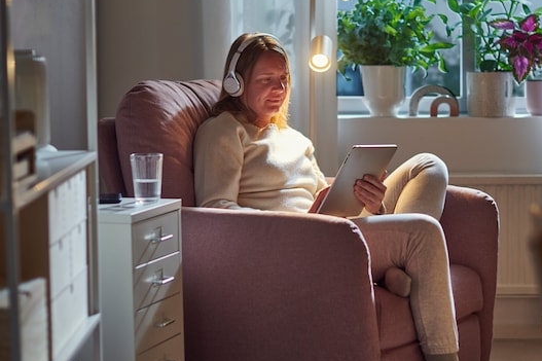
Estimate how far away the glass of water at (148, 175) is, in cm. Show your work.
Edges: (146, 153), (146, 201)
True size ≈ 11.8 cm
Size in pixels = 201 − 153 = 48 px
Focal length ≈ 1080 px
Distance = focal length × true size / size in pixels = 1080 × 11.8 / 48 = 265.5 cm
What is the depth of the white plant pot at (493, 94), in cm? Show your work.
Edges: (467, 94), (514, 95)
True size ≈ 17.7 cm
Size in pixels = √((514 − 467)² + (95 − 94)²) = 47 px
Distance = focal length × true size / size in pixels = 1080 × 17.7 / 47 = 406.7 cm
